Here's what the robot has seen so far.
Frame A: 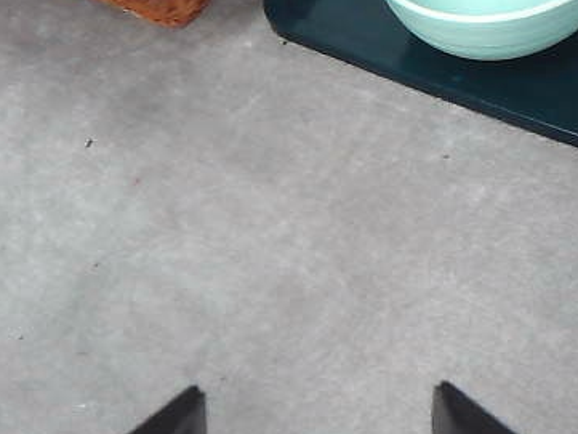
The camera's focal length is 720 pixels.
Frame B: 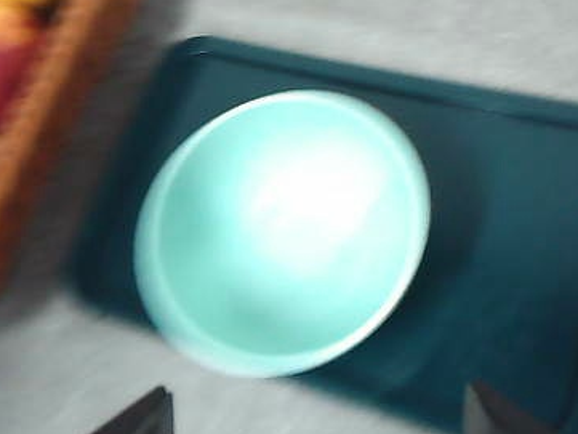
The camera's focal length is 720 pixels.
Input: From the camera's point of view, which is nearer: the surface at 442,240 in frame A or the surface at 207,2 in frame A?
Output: The surface at 442,240 in frame A
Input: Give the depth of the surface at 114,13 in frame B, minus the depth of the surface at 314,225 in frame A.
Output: 7.5 cm
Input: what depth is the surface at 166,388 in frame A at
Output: ~32.5 cm
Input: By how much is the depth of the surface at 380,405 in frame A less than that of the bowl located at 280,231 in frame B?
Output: 6.5 cm
